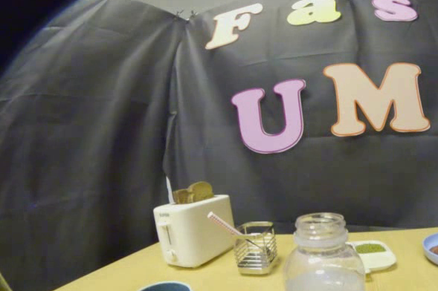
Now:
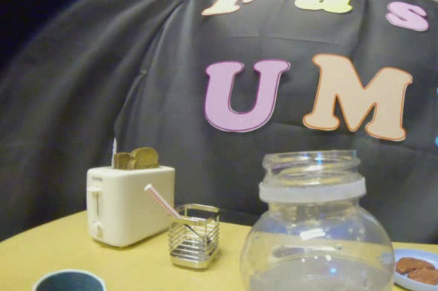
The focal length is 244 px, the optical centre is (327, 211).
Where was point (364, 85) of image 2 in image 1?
[378, 86]
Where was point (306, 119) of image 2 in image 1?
[335, 129]
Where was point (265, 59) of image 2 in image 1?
[281, 80]
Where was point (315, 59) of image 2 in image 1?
[326, 71]
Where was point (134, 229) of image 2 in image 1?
[204, 251]
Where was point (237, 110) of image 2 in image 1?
[271, 133]
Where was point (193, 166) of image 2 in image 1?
[244, 188]
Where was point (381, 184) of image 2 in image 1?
[418, 174]
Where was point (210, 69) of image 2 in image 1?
[234, 99]
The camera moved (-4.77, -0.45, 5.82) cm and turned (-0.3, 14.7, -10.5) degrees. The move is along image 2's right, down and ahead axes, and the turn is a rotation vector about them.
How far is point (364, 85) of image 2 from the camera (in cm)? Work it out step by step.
Match in image 1: (378, 86)
Lens distortion: too large to triangulate
Depth by eye ≈ 68.4 cm
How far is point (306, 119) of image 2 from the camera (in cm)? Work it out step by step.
Match in image 1: (335, 129)
Lens distortion: too large to triangulate
Depth by eye ≈ 70.2 cm
